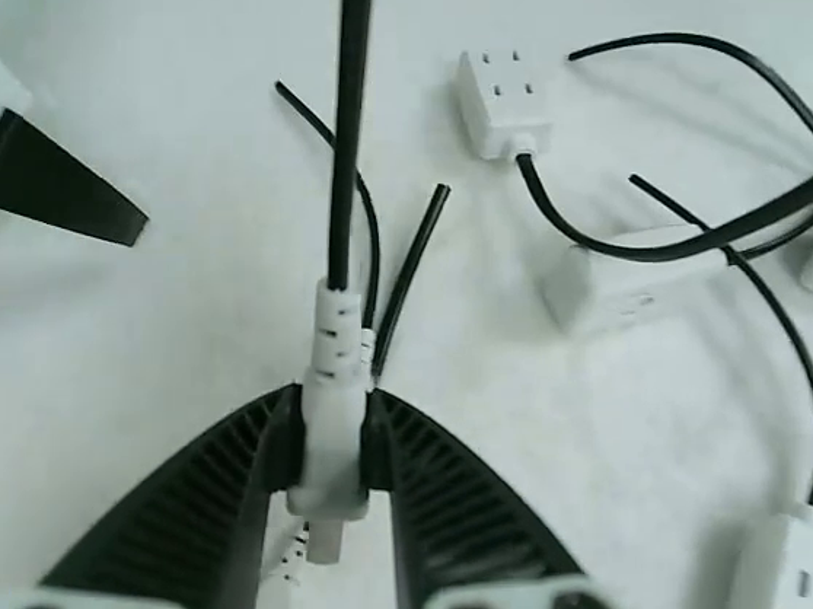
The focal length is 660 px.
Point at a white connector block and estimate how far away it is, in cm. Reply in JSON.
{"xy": [500, 91], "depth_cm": 24.6}
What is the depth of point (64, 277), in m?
0.241
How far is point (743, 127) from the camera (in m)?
0.271
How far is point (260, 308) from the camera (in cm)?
23.5
